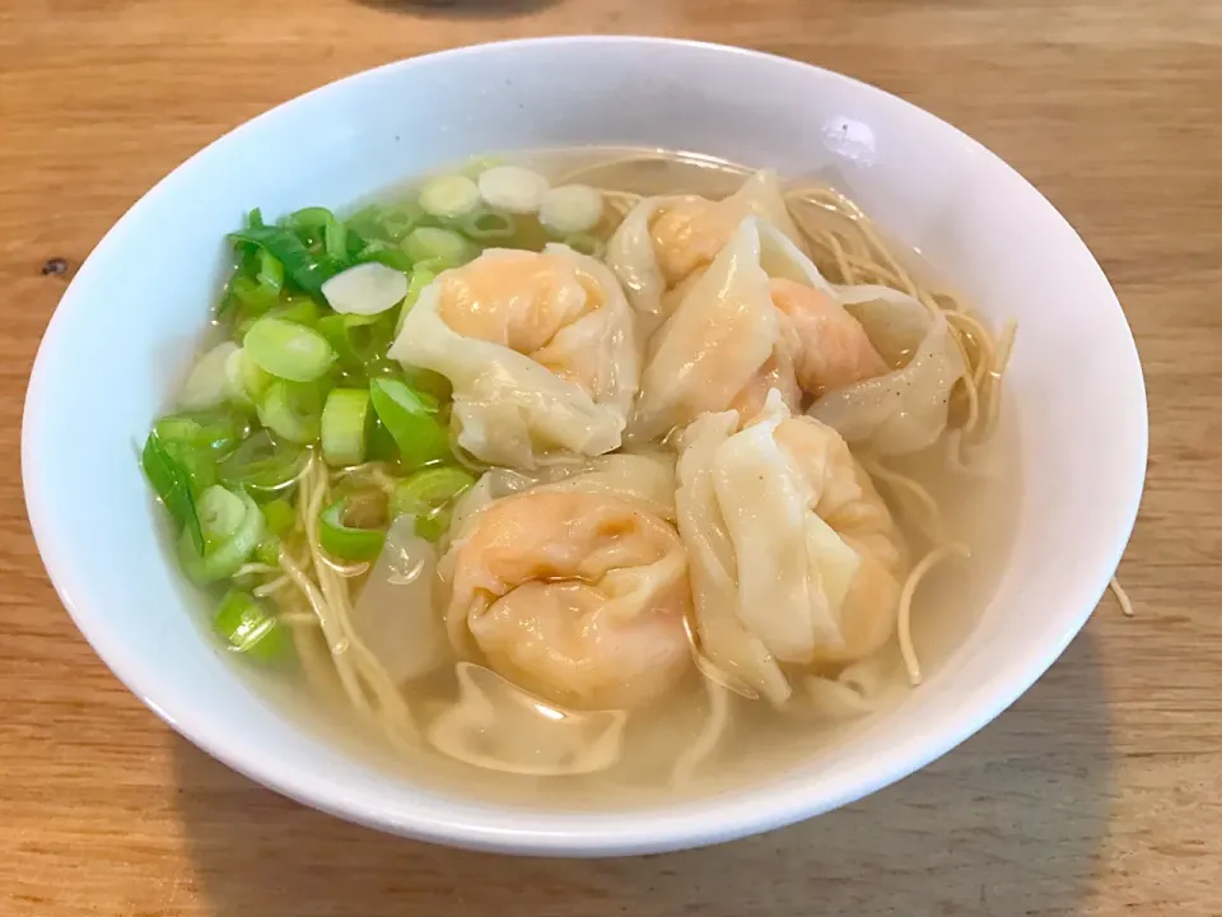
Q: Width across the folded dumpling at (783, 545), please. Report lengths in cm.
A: approximately 4.2cm
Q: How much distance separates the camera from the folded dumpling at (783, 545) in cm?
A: approximately 24.0cm
